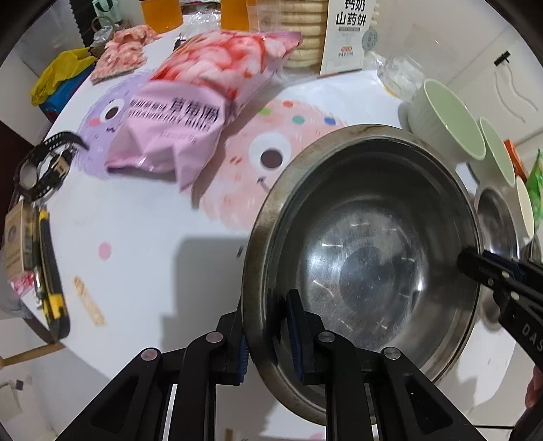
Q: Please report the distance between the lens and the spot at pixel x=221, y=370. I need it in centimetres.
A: Roughly 5.9cm
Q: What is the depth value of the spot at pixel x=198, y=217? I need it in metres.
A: Roughly 0.189m
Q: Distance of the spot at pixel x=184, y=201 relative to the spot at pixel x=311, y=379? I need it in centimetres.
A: Roughly 17.8cm
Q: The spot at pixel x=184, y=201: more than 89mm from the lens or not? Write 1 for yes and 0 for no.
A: 1
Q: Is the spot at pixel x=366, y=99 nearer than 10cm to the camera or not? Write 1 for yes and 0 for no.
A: 0
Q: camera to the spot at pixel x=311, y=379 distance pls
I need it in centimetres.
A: Roughly 5.9cm
